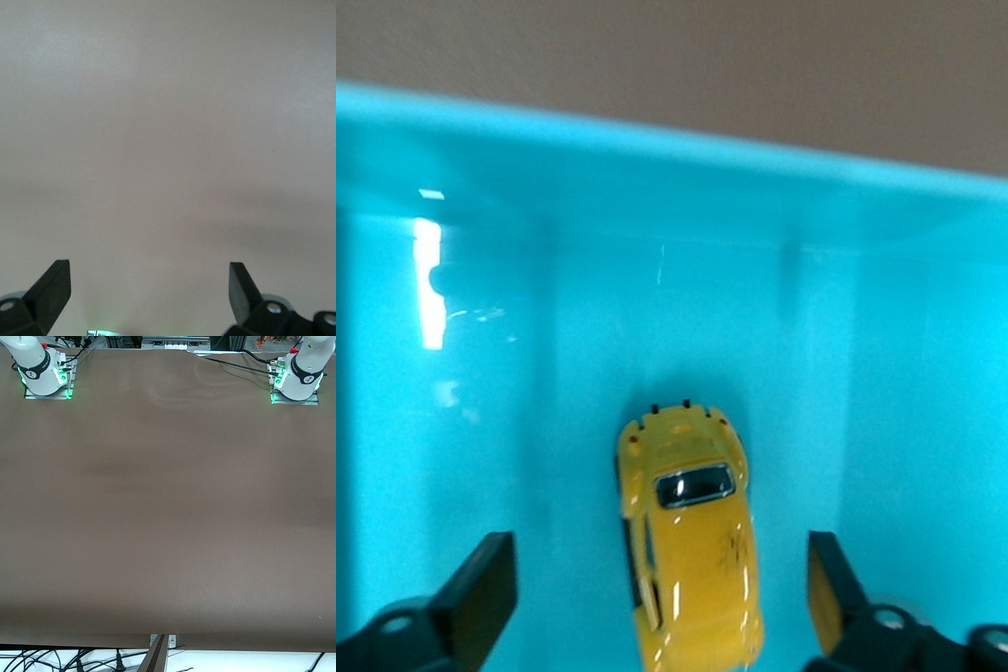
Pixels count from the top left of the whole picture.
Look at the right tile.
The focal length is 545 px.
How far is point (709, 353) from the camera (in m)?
0.197
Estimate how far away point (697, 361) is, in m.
0.197
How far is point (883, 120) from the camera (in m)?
0.213
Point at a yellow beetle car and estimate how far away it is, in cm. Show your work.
Pixel: (688, 551)
Opposite edges: (627, 544), (752, 531)
Size in pixels = sqrt((752 - 627)^2 + (544 - 531)^2) = 126 px
Real size ≈ 3.9 cm
Distance = focal length * real size / size in pixels = 545 * 3.9 / 126 = 16.9 cm
